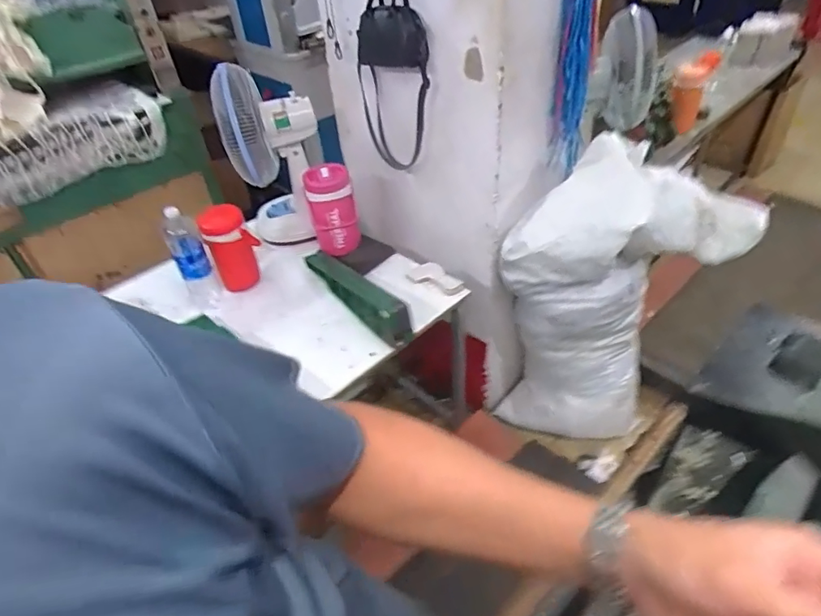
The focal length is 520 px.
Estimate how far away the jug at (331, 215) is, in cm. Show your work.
Endpoints: (323, 163), (344, 255)
Real span ≈ 29.4 cm
Span in the image = √((344 - 323)² + (255 - 163)²) = 94 px
Depth = focal length × real span / span in the image = 520 × 29.4 / 94 = 162.6 cm
